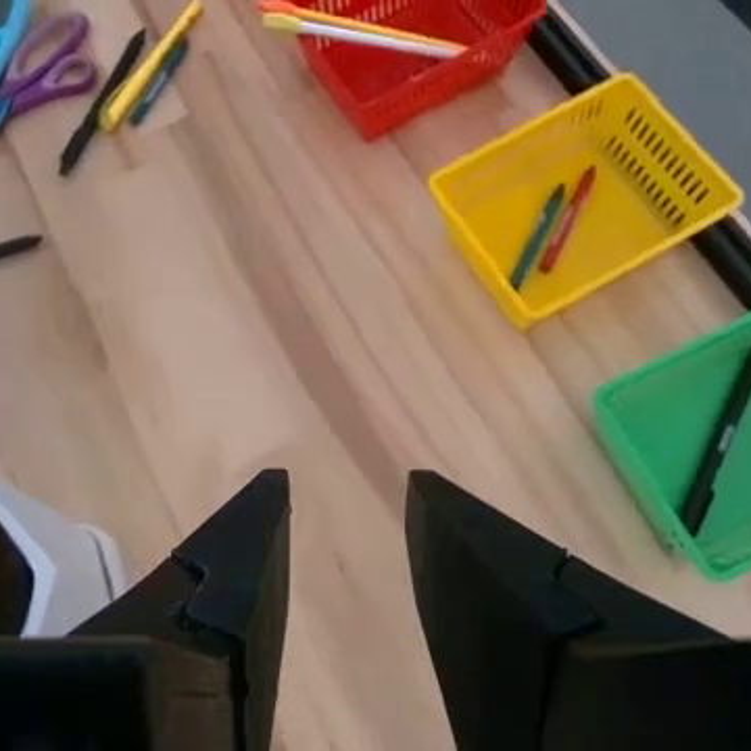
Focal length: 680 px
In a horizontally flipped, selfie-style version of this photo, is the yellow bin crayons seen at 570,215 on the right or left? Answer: left
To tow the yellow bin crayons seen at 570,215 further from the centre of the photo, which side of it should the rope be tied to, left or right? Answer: right
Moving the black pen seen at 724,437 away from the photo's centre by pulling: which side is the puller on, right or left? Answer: right
